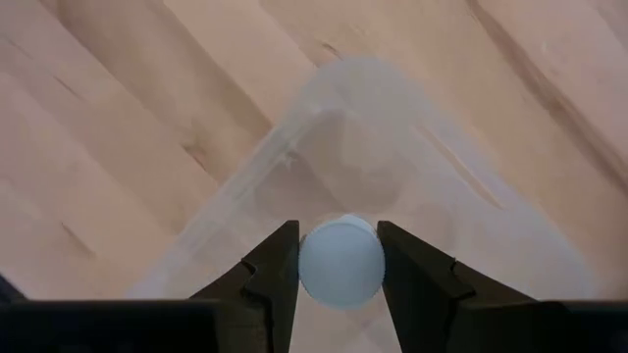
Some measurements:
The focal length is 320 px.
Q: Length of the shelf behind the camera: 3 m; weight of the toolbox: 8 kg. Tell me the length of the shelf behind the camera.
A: The shelf behind the camera is 3 m long.
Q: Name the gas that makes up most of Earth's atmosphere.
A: Nitrogen makes up most of Earth's atmosphere.
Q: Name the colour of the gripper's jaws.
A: The gripper's jaws are black.
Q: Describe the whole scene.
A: A black gripper has a round, pale object between its two jaws. Below it, a translucent plastic container with rounded corners rests on a light wooden surface with visible grain.
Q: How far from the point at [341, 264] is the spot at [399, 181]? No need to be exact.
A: 11 cm.
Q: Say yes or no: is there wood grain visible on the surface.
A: Yes, it is visible.
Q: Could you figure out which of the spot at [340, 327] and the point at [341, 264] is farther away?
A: The spot at [340, 327].
